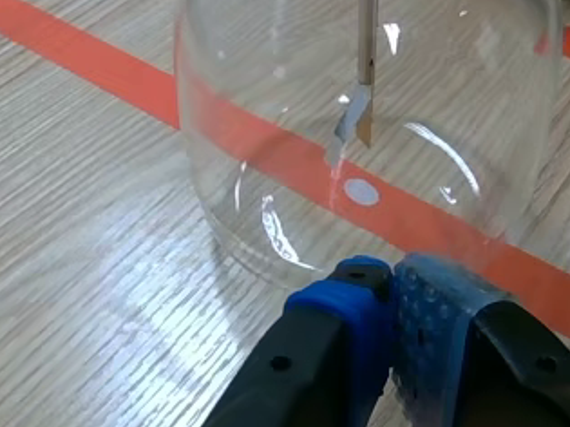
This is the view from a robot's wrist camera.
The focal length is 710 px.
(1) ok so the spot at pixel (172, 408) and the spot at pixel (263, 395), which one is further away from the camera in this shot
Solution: spot at pixel (172, 408)
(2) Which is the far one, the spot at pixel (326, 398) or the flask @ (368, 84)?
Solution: flask @ (368, 84)
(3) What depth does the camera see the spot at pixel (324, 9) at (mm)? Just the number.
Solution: 138
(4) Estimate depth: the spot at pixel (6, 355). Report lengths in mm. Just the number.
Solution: 185
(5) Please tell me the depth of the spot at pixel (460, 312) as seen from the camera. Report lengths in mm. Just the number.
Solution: 100
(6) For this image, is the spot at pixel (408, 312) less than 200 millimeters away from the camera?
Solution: Yep.
